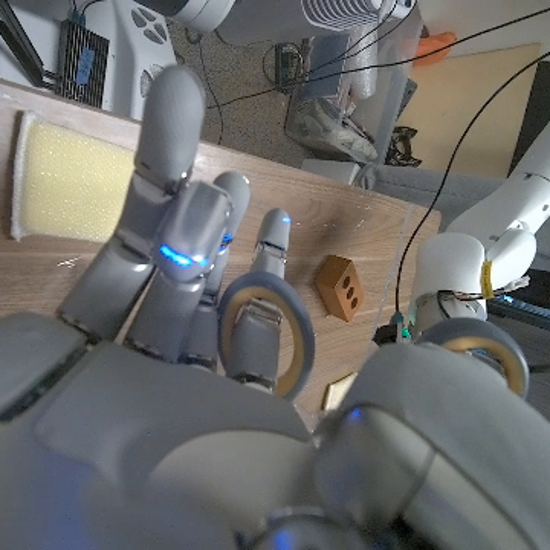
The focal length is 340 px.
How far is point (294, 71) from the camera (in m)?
1.42
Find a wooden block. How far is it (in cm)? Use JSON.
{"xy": [338, 280], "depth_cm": 52.2}
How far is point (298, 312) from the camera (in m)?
0.11
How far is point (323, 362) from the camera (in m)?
0.65
